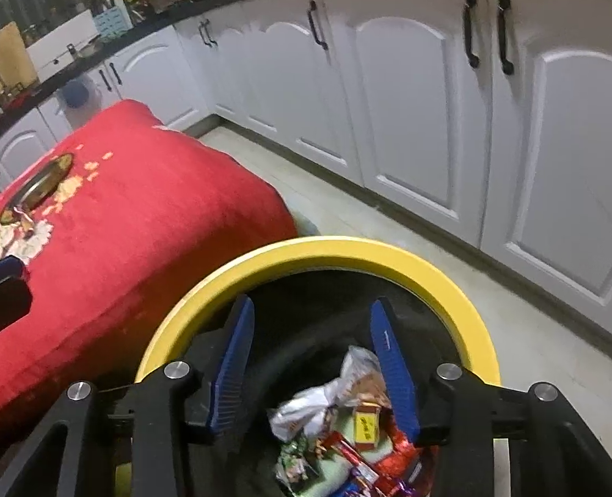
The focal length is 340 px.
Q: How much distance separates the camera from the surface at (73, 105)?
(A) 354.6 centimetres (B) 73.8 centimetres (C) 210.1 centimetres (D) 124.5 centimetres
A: D
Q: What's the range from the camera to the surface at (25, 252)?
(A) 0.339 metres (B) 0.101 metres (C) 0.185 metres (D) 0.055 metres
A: A
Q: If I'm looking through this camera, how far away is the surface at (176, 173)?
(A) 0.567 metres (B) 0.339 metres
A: B
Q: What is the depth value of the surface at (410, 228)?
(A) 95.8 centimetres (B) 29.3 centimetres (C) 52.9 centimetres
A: A
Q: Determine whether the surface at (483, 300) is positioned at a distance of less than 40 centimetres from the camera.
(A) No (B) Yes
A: A
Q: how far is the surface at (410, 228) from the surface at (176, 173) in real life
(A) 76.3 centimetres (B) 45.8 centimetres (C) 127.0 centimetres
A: A
